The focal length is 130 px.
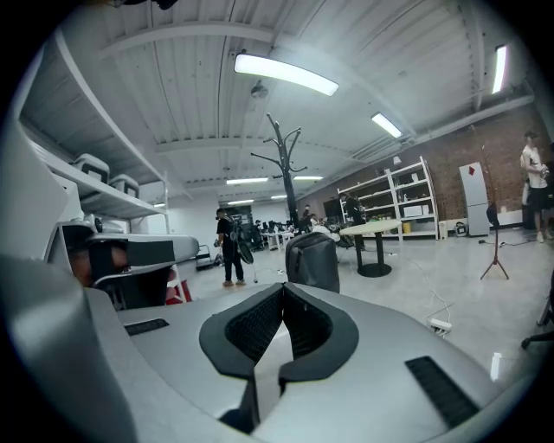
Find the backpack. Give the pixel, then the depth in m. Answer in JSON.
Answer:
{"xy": [312, 259], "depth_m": 0.594}

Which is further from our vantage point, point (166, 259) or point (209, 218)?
point (209, 218)

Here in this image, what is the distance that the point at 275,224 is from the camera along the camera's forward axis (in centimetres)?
518.2

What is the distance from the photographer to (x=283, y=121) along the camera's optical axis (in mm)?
2065

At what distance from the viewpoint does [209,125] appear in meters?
1.76

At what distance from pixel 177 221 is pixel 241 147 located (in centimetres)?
387.0

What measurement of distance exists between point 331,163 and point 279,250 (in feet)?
12.45

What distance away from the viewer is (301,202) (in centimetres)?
611.7

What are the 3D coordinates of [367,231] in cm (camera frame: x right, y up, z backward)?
(108.9, -13.4, -146.9)

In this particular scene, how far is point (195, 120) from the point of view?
5.100ft

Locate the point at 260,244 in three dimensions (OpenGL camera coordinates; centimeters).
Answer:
(-86.0, -102.1, -552.8)

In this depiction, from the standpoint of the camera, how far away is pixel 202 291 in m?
2.22

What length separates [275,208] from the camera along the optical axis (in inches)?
228.54

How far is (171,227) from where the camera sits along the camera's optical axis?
4025mm

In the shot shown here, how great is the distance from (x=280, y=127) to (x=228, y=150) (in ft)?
4.03

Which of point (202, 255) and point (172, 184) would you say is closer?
point (172, 184)

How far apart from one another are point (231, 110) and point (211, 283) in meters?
3.41

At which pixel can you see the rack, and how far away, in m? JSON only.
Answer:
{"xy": [284, 164], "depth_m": 0.749}

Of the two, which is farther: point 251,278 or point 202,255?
point 202,255
